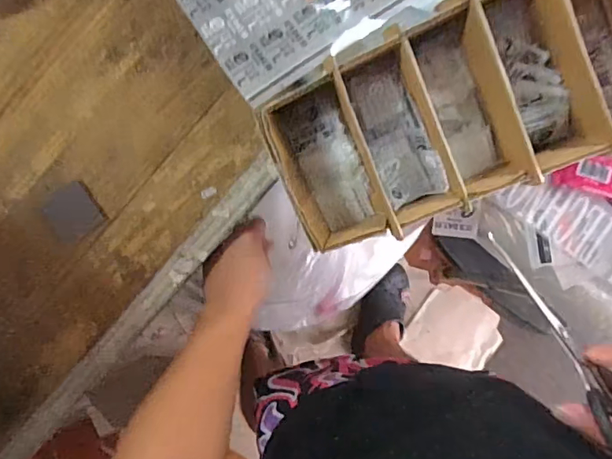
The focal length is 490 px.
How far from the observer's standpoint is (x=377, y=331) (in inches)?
47.81

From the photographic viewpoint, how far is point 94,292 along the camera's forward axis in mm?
528

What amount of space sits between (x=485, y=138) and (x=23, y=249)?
501mm

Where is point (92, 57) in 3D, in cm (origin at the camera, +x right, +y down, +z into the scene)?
(-23.9, -19.2, 52.2)

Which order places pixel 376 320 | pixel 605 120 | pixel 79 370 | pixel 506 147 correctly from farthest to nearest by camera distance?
pixel 376 320, pixel 79 370, pixel 506 147, pixel 605 120

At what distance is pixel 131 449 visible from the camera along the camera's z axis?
1.163 feet

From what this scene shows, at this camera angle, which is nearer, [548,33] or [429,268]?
[548,33]

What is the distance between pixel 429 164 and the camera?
0.495 metres

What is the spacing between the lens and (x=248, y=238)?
557 mm

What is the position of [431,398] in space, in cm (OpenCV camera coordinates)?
(11.1, 15.3, 46.1)

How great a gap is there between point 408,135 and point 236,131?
18.0cm

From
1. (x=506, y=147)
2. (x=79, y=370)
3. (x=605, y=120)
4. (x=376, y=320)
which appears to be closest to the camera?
(x=605, y=120)

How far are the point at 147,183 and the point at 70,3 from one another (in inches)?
8.57

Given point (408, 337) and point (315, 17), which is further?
point (408, 337)

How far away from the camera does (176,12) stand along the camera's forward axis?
522mm

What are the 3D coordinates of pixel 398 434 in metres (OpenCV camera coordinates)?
(0.073, 0.167, 0.412)

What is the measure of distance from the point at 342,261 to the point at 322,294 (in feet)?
0.244

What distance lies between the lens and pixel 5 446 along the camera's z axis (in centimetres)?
54.4

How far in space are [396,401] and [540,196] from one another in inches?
10.12

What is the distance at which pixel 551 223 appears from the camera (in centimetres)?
53.2

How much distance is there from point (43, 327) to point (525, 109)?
549mm

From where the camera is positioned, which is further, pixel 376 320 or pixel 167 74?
pixel 376 320

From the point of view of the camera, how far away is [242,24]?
1.642 ft
